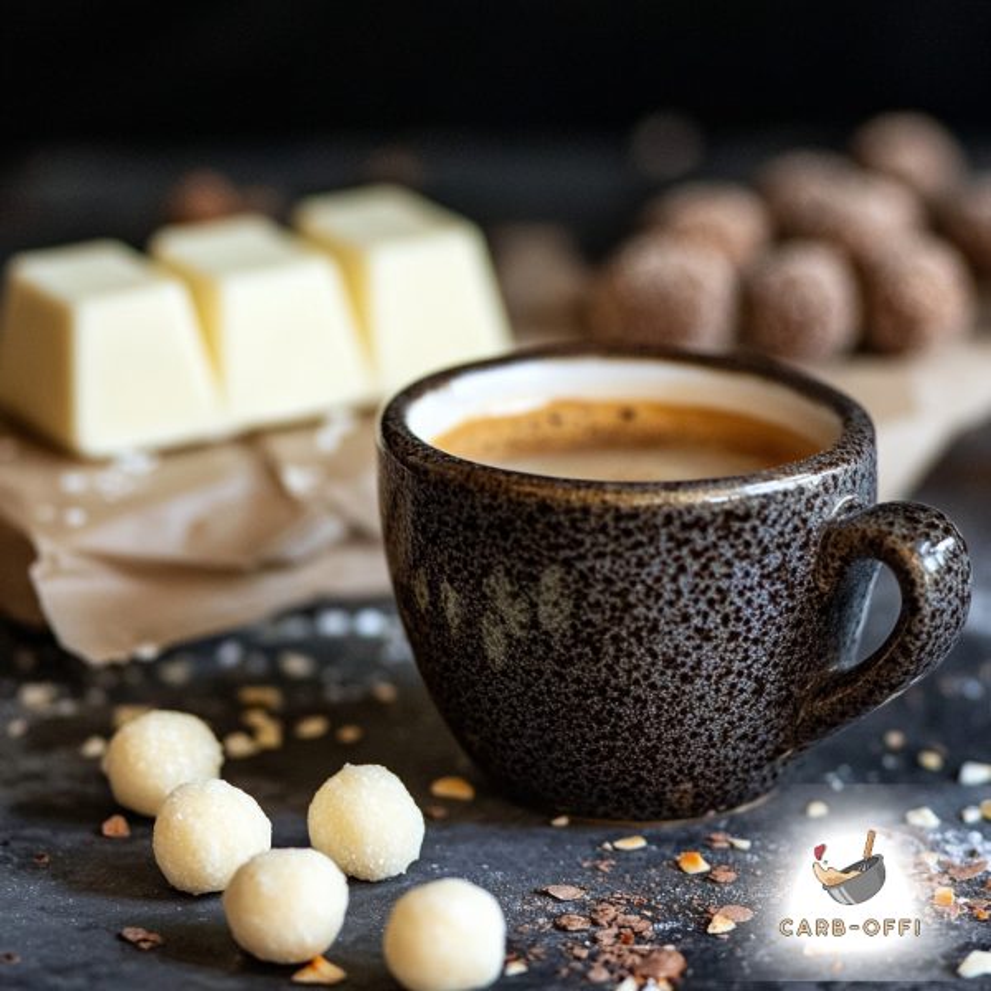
is the dark speckled ceramic cup near 656,588 over 5.1 cm wide
Write 1 for yes and 0 for no.
1
wondering how long the cup rim is
Reply in plain English.
around 7.5 cm
Is the white coconut ball near 286,905 more than 2.9 cm wide, edge to edge? Write 1 for yes and 0 for no.
0
What's the biggest dimension of the brown chocolate truffle ball near 838,202? Reply in plain English.
That's around 3.8 cm.
which is nearer, the white coconut ball near 286,905 or the brown chocolate truffle ball near 838,202
Reply in plain English.
Pretty sure it's the white coconut ball.
